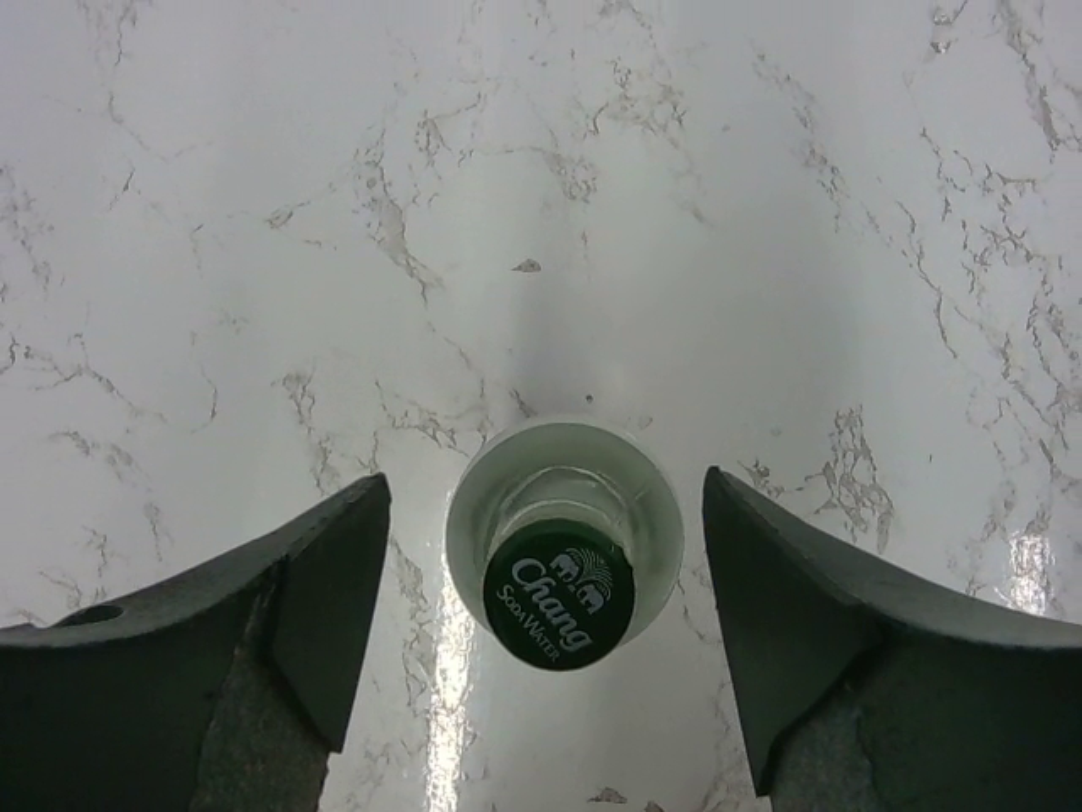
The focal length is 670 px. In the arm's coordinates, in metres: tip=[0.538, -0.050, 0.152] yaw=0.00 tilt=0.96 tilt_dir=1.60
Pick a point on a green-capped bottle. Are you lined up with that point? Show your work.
Green-capped bottle: pixel (565, 528)
Spot straight below the gripper: (544, 491)
Gap right in the image ≈ 0.005 m
Gap up in the image ≈ -0.005 m
Image right, in the arm's axes = (cos(yaw), sin(yaw)) = (cos(0.00), sin(0.00)) = (1.000, 0.000)
Image up, in the arm's axes = (-sin(yaw), cos(yaw)) = (0.000, 1.000)
Move = gap right * image right + gap up * image up = 0.005 * (1.000, 0.000) + (-0.005) * (0.000, 1.000) = (0.005, -0.005) m
New position = tip + move = (0.538, -0.050) + (0.005, -0.005) = (0.543, -0.055) m
Distance to move = sqrt(0.005^2 + (-0.005)^2) = 0.007 m
Lined up (within 0.02 m)? 0.007 < 0.02, so yes
